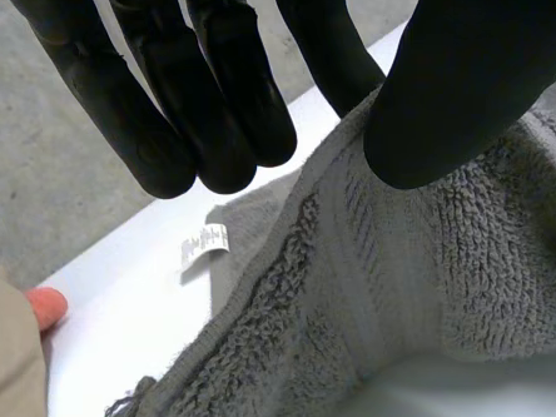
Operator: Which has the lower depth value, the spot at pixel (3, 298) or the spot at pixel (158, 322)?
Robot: spot at pixel (158, 322)
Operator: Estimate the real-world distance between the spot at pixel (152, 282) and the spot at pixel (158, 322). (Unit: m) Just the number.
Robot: 0.065
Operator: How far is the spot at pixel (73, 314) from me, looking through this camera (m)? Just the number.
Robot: 0.487
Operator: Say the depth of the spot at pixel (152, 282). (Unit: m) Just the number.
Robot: 0.466
